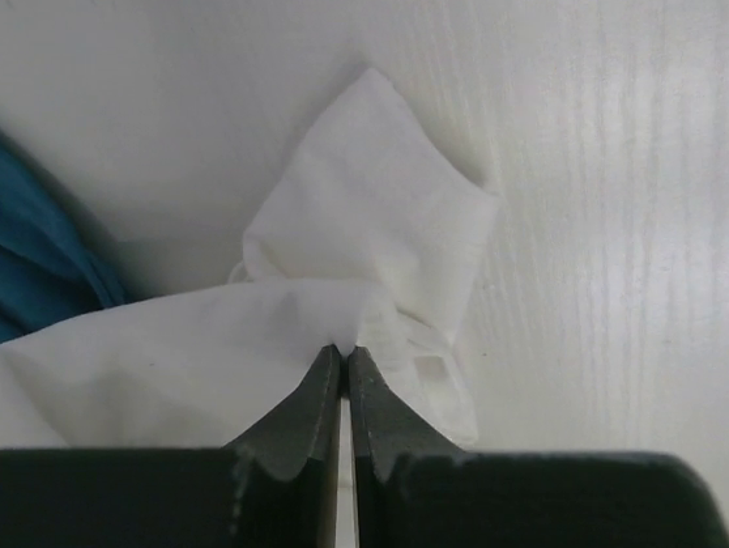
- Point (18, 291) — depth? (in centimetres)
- Point (18, 291) sits about 16.3cm away.
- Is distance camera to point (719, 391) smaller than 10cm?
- No
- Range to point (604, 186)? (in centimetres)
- 13.1cm.
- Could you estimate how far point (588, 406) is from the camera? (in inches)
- Roughly 7.4in from the viewpoint.
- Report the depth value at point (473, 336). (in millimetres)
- Approximately 172mm.
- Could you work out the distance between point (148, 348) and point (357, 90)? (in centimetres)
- I'd say 9.5cm.
